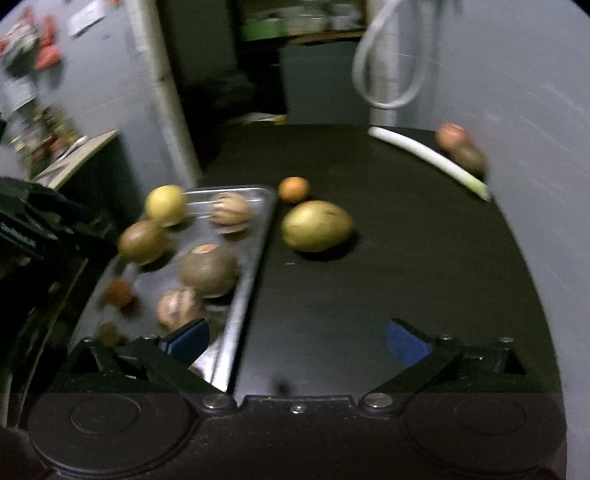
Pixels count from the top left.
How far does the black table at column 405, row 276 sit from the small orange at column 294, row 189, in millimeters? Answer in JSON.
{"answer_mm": 177}

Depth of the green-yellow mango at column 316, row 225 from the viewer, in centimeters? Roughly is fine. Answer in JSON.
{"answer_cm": 27}

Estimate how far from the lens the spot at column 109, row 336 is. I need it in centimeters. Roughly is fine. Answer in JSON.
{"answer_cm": 25}

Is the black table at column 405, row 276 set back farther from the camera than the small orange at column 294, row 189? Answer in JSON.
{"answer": false}

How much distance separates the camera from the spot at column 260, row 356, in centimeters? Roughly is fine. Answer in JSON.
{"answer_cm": 24}

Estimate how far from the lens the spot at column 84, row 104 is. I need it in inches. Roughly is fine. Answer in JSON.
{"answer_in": 30}

